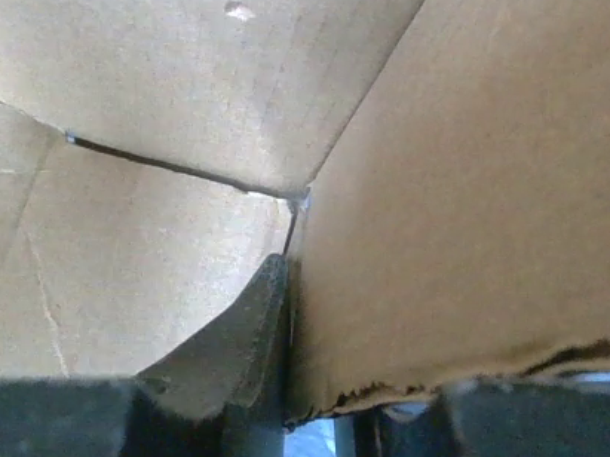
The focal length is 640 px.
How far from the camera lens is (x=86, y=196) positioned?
0.569ft

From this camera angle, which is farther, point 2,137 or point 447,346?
point 2,137

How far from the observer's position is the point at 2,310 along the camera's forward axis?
6.48 inches

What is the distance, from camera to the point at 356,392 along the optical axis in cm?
8.0

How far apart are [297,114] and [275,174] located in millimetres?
22

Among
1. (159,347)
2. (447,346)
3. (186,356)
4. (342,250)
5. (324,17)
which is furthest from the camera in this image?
(159,347)

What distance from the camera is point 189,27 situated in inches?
5.67

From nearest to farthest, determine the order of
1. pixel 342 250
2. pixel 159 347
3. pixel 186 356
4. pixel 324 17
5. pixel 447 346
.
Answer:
pixel 447 346 → pixel 186 356 → pixel 342 250 → pixel 324 17 → pixel 159 347

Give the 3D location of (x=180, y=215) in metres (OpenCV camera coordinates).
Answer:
(-0.033, -0.004, 0.173)

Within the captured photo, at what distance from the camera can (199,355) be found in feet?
0.290

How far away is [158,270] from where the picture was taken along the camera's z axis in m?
0.170

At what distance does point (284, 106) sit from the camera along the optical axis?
0.159 m

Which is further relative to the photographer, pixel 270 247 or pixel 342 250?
pixel 270 247

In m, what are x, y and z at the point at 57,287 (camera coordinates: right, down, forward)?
(-0.064, 0.015, 0.168)

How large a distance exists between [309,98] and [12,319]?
93mm

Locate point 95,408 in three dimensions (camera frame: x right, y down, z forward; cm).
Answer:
(-1.1, 1.0, 3.6)

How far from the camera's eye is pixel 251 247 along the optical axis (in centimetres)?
17.3

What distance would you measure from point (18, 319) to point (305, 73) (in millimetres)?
95

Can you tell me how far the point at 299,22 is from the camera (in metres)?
0.139

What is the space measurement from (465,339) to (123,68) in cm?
12.1

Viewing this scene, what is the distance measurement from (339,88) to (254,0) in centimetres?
2.9

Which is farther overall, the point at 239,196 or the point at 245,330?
the point at 239,196

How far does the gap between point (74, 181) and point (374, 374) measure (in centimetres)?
12.3
